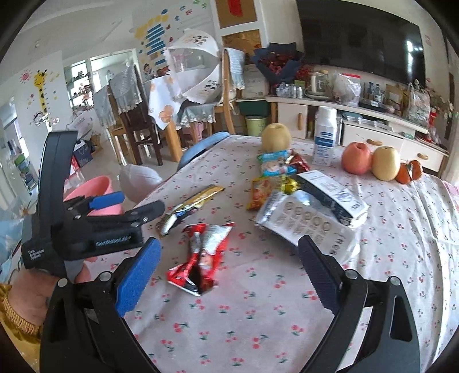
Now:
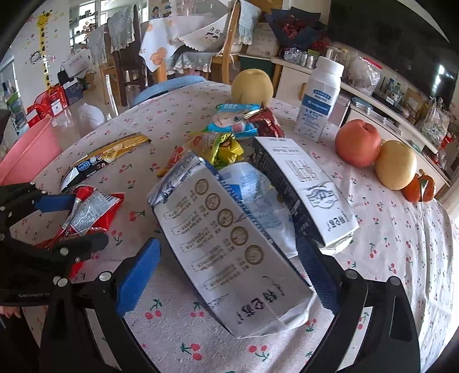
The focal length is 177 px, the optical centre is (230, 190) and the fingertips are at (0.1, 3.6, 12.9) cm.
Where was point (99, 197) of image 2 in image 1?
[218, 227]
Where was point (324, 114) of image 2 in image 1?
[330, 146]
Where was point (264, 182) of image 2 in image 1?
[312, 198]
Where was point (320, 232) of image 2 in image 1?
[349, 212]
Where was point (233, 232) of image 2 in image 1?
[314, 221]
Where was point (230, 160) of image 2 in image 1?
[292, 190]
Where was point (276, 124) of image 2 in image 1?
[305, 163]
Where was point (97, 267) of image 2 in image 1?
[230, 273]
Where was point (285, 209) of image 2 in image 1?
[326, 208]
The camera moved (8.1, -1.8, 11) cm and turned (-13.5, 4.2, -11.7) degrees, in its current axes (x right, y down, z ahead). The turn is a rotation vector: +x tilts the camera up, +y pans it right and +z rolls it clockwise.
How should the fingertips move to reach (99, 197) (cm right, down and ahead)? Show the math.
Match in image 1: (218, 227)
Lens distortion: too large to triangulate
Depth by eye ≈ 13.0 cm
Right of the camera ≈ -12.0 cm
Down from the camera ≈ 0.7 cm
Offset = (right, down, depth) − fingertips = (-12.0, 0.7, 13.0) − (0.1, 3.6, 12.9) = (-12.1, -2.9, 0.1) cm
Would closing now pinch that exact spot? no
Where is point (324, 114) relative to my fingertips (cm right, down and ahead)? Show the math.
Match in image 1: (330, 146)
Lens distortion: too large to triangulate
Depth by eye ≈ 21.8 cm
Right of the camera ≈ 13.9 cm
Down from the camera ≈ -11.2 cm
Offset = (right, down, depth) − fingertips = (13.9, -11.2, 21.8) − (0.1, 3.6, 12.9) = (13.8, -14.8, 8.9) cm
Would closing now pinch that exact spot? no
